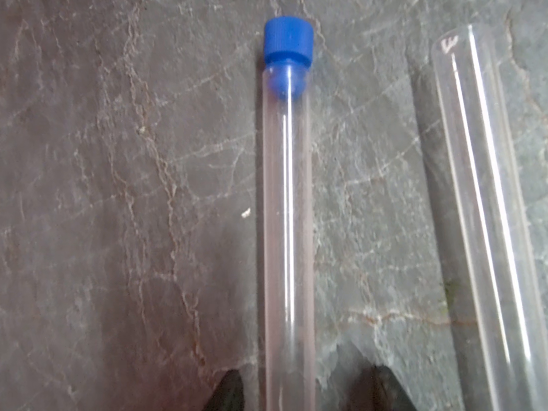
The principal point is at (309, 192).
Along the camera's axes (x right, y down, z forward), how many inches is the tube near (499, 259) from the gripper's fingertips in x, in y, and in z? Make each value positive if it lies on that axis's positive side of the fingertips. (2.0, -1.3, -0.1)
